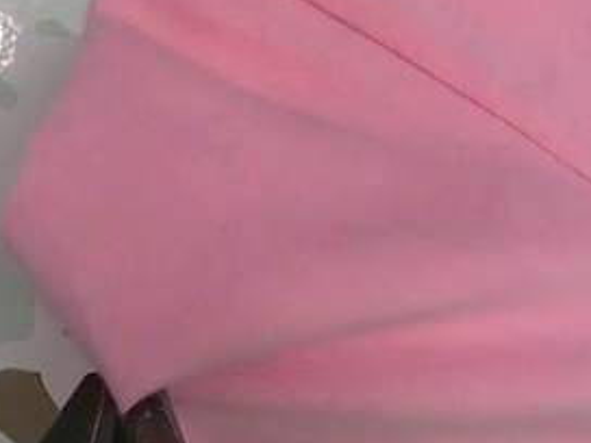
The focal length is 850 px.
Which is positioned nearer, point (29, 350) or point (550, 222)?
point (29, 350)

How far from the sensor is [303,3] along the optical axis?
21.2 cm

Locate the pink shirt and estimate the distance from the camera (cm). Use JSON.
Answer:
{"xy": [439, 168], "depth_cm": 22.8}

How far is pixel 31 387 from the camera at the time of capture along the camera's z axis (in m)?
0.191

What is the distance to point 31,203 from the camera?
189mm

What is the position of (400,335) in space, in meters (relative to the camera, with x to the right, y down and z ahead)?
(0.025, 0.028, 0.208)

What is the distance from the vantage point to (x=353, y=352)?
204mm

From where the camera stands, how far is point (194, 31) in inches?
8.10

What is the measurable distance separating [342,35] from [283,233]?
0.051 metres

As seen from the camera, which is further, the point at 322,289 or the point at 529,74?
the point at 529,74

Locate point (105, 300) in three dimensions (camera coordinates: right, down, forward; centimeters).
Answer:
(-4.4, 1.8, 19.1)

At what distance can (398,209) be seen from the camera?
22.3 centimetres

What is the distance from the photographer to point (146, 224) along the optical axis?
0.651 ft

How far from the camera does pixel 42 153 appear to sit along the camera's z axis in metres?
0.192

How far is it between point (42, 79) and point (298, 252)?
74 millimetres

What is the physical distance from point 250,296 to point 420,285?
0.045 meters

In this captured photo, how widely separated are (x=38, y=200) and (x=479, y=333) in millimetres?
112
